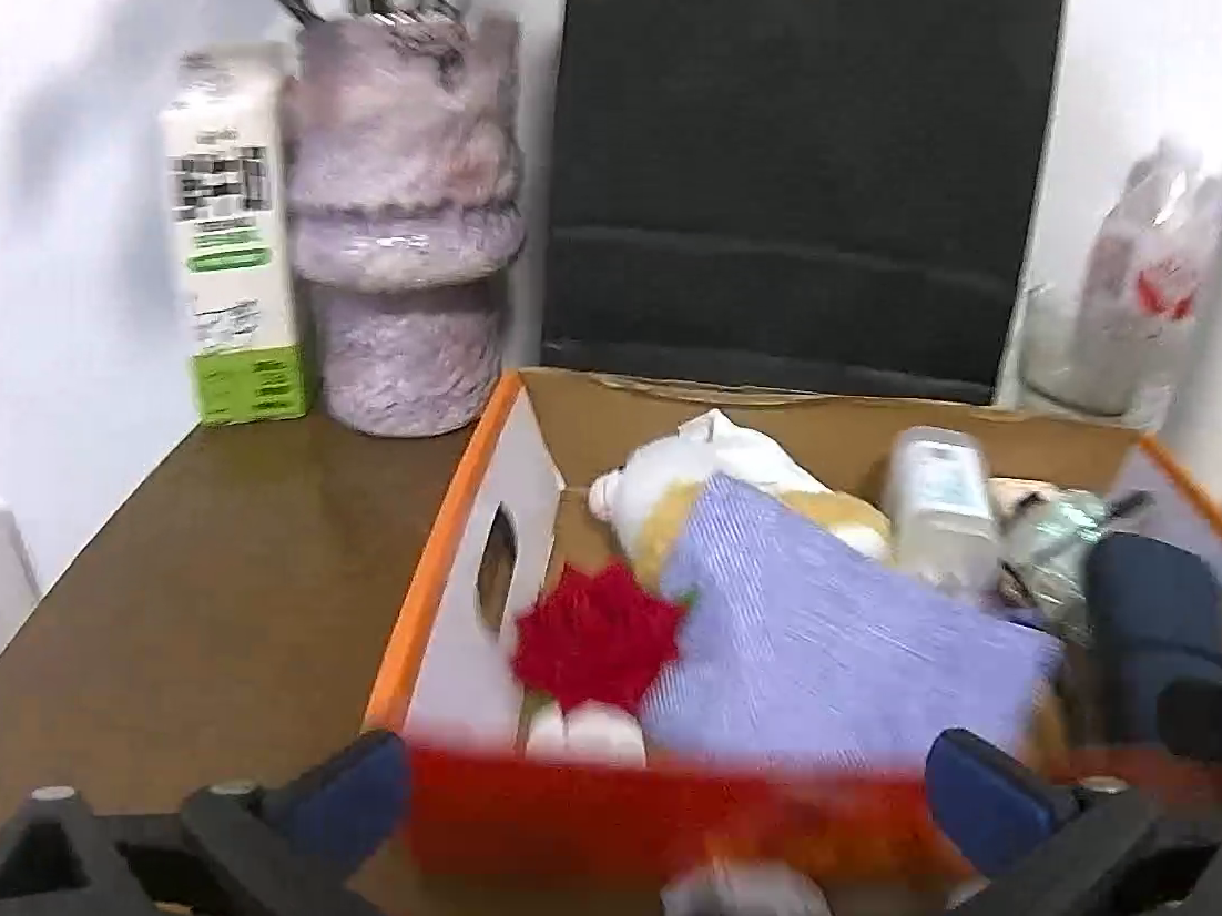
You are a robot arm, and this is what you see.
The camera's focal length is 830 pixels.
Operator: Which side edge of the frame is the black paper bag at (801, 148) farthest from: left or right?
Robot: Left.
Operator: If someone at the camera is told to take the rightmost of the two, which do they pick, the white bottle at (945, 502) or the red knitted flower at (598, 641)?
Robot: The white bottle.
